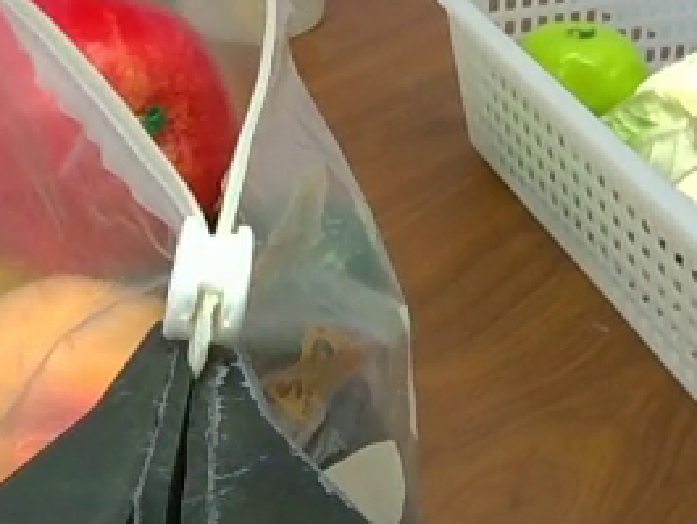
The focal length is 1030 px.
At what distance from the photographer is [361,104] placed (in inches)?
24.13

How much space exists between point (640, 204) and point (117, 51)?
22.7cm

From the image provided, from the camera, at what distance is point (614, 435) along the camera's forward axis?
0.43 metres

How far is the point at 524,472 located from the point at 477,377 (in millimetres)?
51

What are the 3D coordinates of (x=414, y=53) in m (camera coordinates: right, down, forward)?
(0.042, -0.136, 0.666)

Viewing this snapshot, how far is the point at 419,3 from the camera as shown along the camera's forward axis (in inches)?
28.50

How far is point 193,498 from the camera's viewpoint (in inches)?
3.51

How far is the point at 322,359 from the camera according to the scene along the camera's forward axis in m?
0.17

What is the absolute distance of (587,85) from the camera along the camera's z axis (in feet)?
1.66

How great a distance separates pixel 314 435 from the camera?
17.6 centimetres

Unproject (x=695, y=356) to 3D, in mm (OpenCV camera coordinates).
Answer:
(135, 36, 418)

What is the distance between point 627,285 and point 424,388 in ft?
0.32

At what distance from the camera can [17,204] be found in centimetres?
17.6

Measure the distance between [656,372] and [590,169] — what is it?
0.09 metres

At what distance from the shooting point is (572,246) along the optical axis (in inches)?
19.58

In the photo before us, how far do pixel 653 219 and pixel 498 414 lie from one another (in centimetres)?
10.4

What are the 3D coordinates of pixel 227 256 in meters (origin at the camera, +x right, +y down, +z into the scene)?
(-0.016, -0.001, 0.134)
